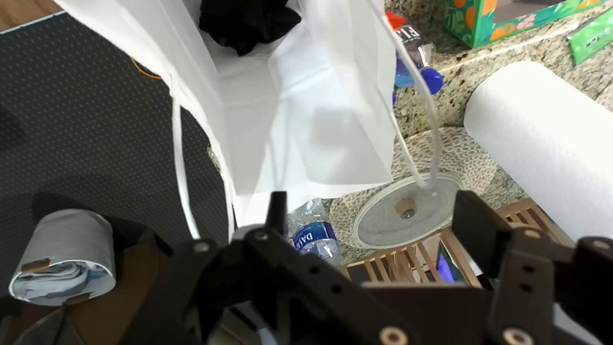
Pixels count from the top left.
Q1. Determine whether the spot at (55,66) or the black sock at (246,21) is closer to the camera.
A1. The black sock at (246,21).

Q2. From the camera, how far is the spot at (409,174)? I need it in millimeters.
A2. The depth is 657 mm.

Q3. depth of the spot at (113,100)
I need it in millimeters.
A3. Depth: 1362 mm.

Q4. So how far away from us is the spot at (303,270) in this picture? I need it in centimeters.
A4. Roughly 9.3 cm from the viewpoint.

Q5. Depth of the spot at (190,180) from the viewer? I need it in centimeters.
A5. About 172.1 cm from the camera.

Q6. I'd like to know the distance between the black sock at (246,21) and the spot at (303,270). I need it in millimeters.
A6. Roughly 420 mm in a straight line.

